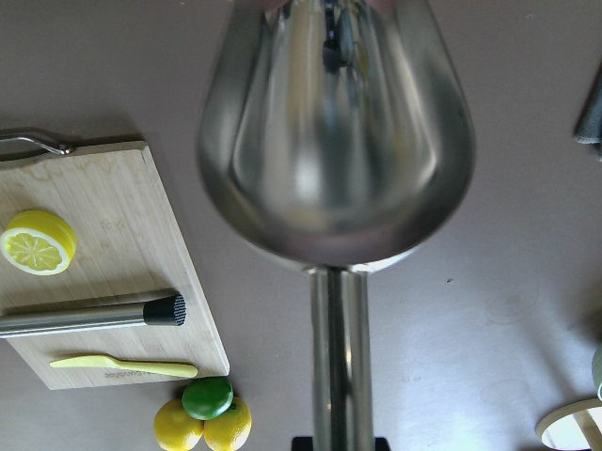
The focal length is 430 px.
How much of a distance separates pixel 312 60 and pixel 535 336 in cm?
52.8

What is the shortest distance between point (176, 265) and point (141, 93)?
17.0 cm

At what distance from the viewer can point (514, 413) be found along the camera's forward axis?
661 millimetres

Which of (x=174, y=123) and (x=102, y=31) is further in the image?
(x=174, y=123)

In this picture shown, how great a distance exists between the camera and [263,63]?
0.150 metres

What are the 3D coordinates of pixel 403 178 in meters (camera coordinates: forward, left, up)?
(0.136, -0.032, 0.014)

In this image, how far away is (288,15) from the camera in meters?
0.152

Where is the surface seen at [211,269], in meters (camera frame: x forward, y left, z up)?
(0.456, 0.095, -0.047)

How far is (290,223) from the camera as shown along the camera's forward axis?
5.12 inches

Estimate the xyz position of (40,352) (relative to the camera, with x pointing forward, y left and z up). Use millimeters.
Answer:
(508, 306, -151)

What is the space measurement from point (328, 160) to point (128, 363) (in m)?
0.482

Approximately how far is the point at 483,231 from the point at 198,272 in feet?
0.962

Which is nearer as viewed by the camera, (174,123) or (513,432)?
(174,123)

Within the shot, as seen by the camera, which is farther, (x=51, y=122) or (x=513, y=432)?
(x=513, y=432)

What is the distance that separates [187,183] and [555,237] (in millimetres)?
366

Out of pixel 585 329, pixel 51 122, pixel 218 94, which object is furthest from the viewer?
pixel 585 329

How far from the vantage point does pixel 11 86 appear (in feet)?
1.090

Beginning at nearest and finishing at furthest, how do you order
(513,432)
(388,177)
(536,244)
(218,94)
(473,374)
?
(388,177)
(218,94)
(536,244)
(473,374)
(513,432)

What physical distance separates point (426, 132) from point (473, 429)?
2.256ft

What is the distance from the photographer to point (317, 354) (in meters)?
0.109

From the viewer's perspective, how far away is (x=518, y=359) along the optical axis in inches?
22.48

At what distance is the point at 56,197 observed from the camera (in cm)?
37.5

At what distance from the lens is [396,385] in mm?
604
